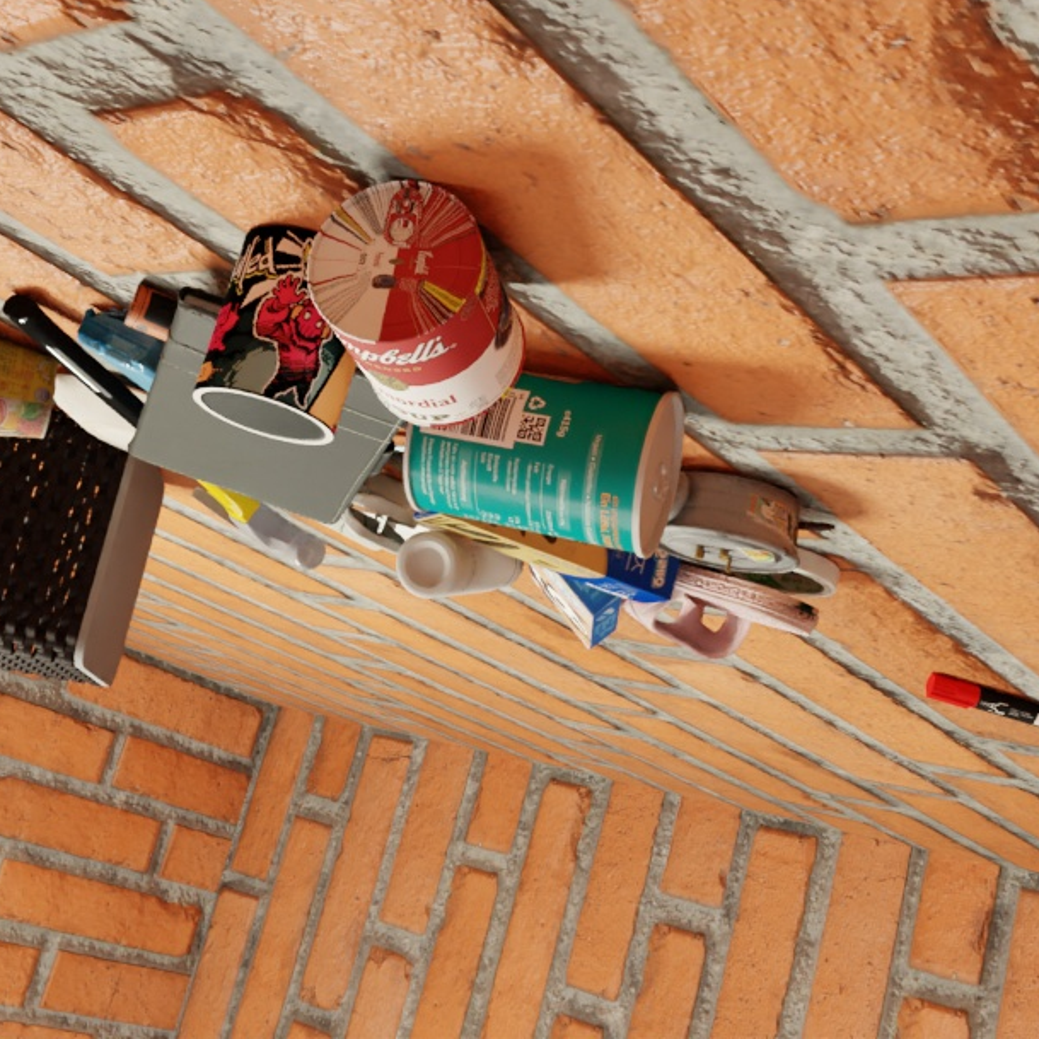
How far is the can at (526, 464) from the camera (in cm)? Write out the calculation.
Edges: (411, 428), (678, 481)
Actual size across the line of sight ≈ 16.5 cm
Size in the image = √((678 - 411)² + (481 - 428)²) = 272 px
Focal length ≈ 1570 px
Distance = focal length · actual size / size in the image = 1570 · 16.5 / 272 = 95.2 cm
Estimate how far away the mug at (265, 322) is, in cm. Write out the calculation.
Edges: (313, 230), (249, 432)
Actual size across the line of sight ≈ 12.1 cm
Size in the image = √((313 - 249)² + (432 - 230)²) = 212 px
Distance = focal length · actual size / size in the image = 1570 · 12.1 / 212 = 89.6 cm
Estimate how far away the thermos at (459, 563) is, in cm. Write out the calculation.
Edges: (395, 565), (523, 566)
Actual size across the line of sight ≈ 10.7 cm
Size in the image = √((523 - 395)² + (566 - 565)²) = 128 px
Distance = focal length · actual size / size in the image = 1570 · 10.7 / 128 = 131.2 cm
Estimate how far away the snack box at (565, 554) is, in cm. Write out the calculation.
Edges: (419, 522), (676, 572)
Actual size across the line of sight ≈ 20.4 cm
Size in the image = √((676 - 419)² + (572 - 522)²) = 262 px
Distance = focal length · actual size / size in the image = 1570 · 20.4 / 262 = 122.2 cm
